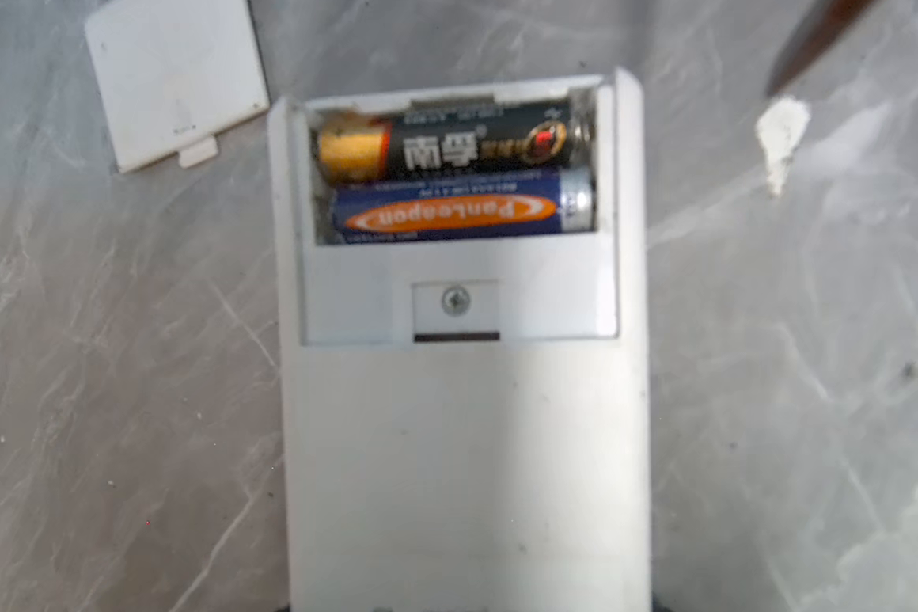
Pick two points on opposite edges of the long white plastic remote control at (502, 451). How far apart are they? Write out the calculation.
True size ≈ 5.8 cm
Endpoints: (284, 462), (649, 445)
Apparent size = √((649 - 284)² + (462 - 445)²) = 365 px
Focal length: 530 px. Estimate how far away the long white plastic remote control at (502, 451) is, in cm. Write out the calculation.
Distance = focal length × true size / apparent size = 530 × 5.8 / 365 = 8.4 cm
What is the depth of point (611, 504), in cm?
8.0
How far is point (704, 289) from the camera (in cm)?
9.0
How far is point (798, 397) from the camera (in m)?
0.086
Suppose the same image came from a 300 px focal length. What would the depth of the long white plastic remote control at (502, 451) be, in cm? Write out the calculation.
Distance = focal length × true size / apparent size = 300 × 5.8 / 365 = 4.8 cm
